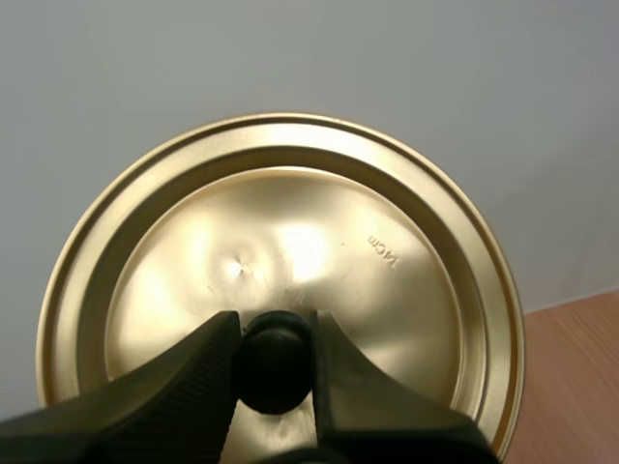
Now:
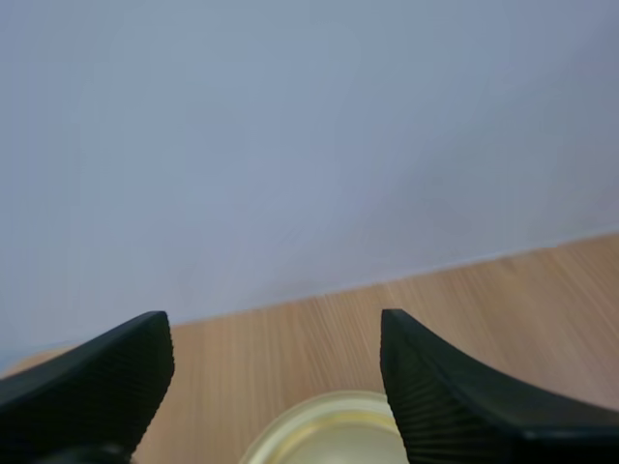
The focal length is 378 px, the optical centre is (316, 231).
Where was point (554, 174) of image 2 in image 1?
[540, 253]
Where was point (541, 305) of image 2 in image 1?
[545, 363]
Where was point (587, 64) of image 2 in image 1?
[546, 180]
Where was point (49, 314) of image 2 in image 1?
hidden
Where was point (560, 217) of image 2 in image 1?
[555, 284]
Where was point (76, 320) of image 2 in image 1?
hidden
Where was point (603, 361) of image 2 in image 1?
[604, 414]
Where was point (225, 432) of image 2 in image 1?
out of view
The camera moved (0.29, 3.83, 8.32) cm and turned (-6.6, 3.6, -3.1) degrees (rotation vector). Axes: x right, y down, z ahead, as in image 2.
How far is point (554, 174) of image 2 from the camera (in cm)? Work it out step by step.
Match in image 1: (540, 253)
Lens distortion: small
Corrected for the turn = (540, 253) rotated by (6.6, -3.6, 3.1) degrees = (508, 220)
Parallax in x = 508 − 554 = -46 px
Pixels from centre = 508 − 316 = 192 px
Depth = (focal length × move right − pixels from centre × move ahead) / parallax = (378 × 0.29 − 192 × 8.32) / (-46) = (109.62 − 1597.44) / (-46) = -1487.82 / (-46) = 32.3 cm
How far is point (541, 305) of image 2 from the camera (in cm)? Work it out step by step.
Match in image 1: (545, 363)
Lens distortion: small
Corrected for the turn = (545, 363) rotated by (6.6, -3.6, 3.1) degrees = (501, 323)
Parallax in x = 501 − 541 = -40 px
Pixels from centre = 501 − 316 = 185 px
Depth = (focal length × move right − pixels from centre × move ahead) / parallax = (378 × 0.29 − 185 × 8.32) / (-40) = (109.62 − 1539.2) / (-40) = -1429.58 / (-40) = 35.7 cm
